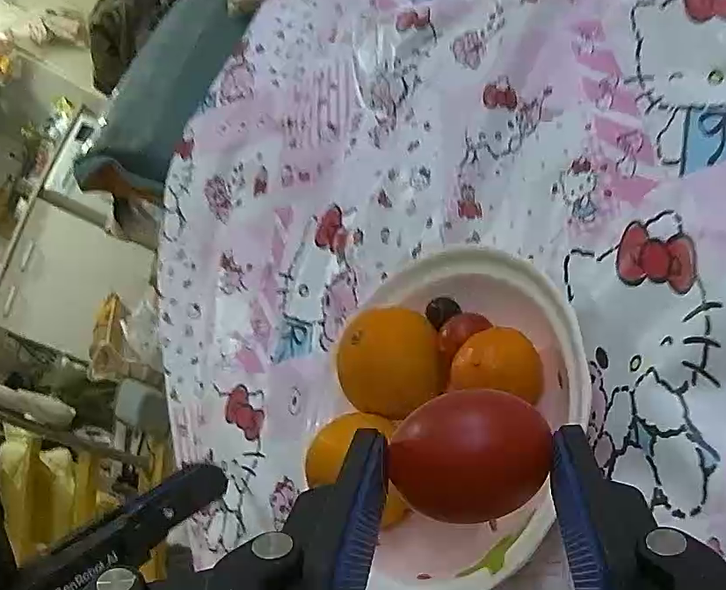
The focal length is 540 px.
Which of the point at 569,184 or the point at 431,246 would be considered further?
the point at 431,246

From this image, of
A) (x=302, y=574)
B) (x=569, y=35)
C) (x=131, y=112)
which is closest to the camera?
(x=302, y=574)

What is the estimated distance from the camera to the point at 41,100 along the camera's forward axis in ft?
8.558

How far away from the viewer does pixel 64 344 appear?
7.331 feet

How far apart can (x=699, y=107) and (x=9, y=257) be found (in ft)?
8.858

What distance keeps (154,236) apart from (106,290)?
5.879 feet

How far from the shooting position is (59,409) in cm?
132.3

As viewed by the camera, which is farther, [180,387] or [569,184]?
[180,387]

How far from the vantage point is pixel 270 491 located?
37.1cm

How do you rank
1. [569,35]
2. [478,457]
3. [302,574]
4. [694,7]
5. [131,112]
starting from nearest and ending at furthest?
[302,574] → [478,457] → [694,7] → [569,35] → [131,112]

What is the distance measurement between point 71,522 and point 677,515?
6.196 ft

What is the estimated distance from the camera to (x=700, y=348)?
0.178m

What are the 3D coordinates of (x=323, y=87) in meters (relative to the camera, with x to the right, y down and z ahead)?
(-0.047, -0.212, 0.532)

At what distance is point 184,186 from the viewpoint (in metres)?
0.576

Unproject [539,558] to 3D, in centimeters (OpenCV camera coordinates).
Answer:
(7.3, 11.6, 20.7)

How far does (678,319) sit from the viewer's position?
0.625 feet

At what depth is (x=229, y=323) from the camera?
0.479 meters

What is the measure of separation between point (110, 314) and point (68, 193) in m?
0.823

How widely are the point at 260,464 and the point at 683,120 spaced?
35.5 cm

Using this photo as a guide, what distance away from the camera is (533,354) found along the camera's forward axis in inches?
9.37

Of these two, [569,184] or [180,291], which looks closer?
[569,184]

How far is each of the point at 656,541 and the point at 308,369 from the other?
1.069 ft

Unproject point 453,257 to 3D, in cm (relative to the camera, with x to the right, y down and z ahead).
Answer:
(5.1, -2.1, 30.1)
